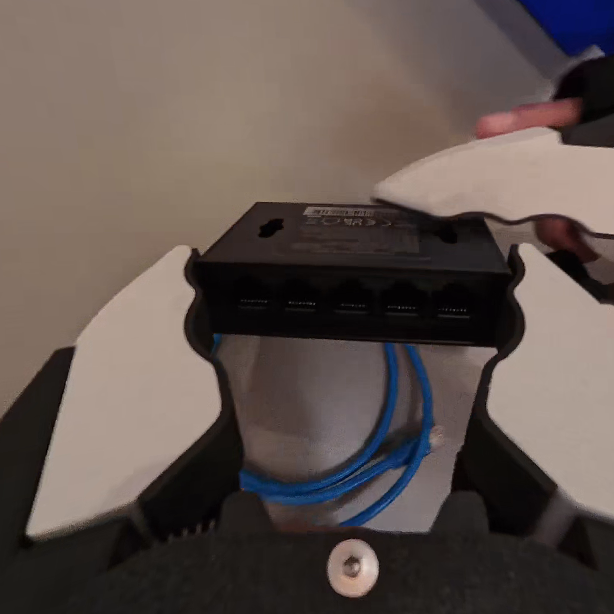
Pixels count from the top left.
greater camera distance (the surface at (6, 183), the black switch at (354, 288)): the surface at (6, 183)
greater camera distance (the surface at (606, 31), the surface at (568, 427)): the surface at (606, 31)
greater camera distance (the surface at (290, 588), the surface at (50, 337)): the surface at (50, 337)
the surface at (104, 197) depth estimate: 259 mm
